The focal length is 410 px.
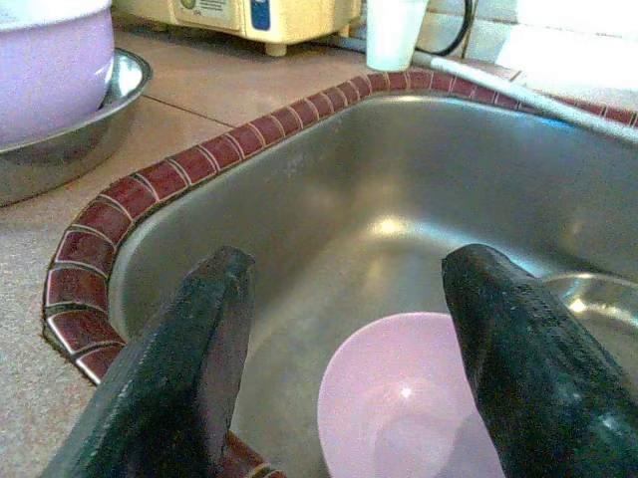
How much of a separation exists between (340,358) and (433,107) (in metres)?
0.218

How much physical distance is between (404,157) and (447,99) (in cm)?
5.7

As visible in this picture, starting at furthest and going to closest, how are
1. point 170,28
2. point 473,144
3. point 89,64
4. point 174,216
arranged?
point 170,28, point 473,144, point 174,216, point 89,64

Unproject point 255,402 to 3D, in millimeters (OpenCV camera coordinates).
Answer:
(-42, 111, 263)

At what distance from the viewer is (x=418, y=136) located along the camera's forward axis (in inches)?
13.26

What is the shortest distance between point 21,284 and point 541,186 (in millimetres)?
335

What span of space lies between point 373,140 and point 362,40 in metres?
0.124

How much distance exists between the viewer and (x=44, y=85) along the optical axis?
14.4cm

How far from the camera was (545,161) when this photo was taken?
0.307 meters

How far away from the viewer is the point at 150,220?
0.183 metres

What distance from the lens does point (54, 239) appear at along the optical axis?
154 millimetres

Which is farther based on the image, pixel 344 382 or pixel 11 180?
pixel 344 382

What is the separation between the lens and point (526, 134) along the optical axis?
0.306 m

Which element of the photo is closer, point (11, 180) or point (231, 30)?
point (11, 180)

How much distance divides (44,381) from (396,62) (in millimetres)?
322

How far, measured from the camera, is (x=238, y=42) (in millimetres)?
392

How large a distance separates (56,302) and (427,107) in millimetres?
295

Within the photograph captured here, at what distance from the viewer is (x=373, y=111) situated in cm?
32.7

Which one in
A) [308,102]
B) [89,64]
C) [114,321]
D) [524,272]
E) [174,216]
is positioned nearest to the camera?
[524,272]

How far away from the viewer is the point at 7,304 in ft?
0.416

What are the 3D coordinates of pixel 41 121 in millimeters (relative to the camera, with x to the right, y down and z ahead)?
(-105, -42, 152)

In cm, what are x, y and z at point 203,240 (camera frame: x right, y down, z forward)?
(-6.2, 0.4, 21.6)
